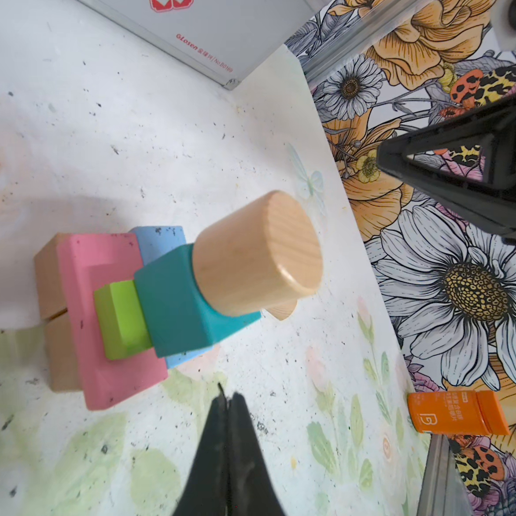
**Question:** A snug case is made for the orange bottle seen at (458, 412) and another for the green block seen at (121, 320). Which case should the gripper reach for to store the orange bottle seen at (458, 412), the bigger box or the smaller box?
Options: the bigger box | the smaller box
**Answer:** the bigger box

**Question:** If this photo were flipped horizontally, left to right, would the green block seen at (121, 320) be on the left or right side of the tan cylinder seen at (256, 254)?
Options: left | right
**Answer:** right

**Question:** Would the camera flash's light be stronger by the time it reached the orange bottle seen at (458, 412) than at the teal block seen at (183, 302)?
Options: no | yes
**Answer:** no

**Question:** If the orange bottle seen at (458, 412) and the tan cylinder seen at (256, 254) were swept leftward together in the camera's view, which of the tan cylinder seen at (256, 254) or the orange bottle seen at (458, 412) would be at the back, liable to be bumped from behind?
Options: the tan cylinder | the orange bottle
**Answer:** the orange bottle

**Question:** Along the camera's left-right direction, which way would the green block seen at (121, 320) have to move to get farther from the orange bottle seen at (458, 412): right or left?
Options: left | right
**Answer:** left

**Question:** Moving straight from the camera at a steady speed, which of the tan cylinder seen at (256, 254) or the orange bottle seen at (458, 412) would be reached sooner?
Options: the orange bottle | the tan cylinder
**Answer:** the tan cylinder

